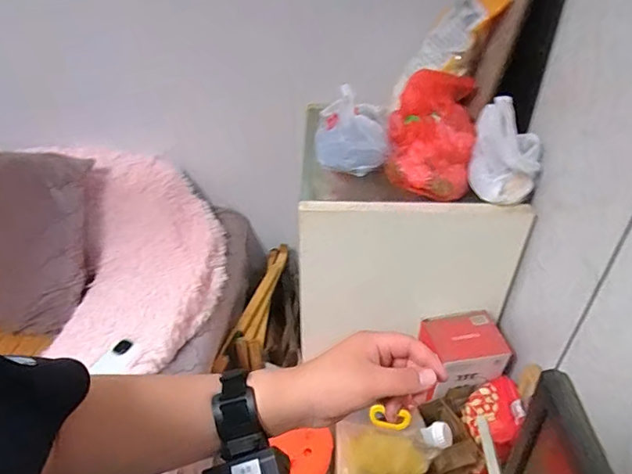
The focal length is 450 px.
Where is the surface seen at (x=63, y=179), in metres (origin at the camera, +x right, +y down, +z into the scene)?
(-0.801, -0.183, 1.439)

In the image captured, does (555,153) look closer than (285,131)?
Yes

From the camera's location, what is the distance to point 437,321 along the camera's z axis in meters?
1.10

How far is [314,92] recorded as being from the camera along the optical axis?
1281 mm

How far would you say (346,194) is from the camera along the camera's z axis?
3.631 feet

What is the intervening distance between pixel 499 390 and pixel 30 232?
1514 mm

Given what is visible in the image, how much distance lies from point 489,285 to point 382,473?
48.7cm

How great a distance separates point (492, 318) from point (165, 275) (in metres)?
0.97

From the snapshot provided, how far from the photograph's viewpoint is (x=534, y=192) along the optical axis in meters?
0.98

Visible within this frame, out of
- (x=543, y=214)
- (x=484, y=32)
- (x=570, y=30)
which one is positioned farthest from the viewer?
(x=484, y=32)

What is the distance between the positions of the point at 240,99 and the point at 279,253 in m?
0.73

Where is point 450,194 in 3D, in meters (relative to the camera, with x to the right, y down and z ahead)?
(0.289, -0.091, 0.971)

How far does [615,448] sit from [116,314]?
1.22 meters

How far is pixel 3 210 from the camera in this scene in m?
1.50

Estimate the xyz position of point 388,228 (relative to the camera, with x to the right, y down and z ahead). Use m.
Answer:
(0.162, -0.018, 1.014)

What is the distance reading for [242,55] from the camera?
1.05 metres

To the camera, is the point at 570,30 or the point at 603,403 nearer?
the point at 603,403

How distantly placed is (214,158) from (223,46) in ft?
2.18

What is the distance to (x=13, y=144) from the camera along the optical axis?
153.7cm

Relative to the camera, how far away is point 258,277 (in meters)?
1.72

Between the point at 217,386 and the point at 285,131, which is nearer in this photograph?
the point at 217,386

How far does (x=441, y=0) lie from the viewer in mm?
1223

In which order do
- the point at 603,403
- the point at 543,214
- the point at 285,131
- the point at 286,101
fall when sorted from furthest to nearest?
the point at 285,131
the point at 286,101
the point at 543,214
the point at 603,403
